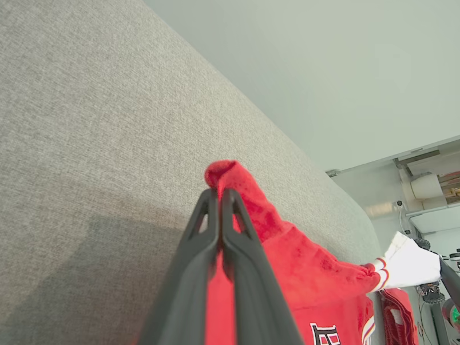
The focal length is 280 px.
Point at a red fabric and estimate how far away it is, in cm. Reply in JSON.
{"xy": [401, 333], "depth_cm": 42.0}
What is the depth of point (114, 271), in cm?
14.7
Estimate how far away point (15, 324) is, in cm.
11.1
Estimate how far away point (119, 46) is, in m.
0.20
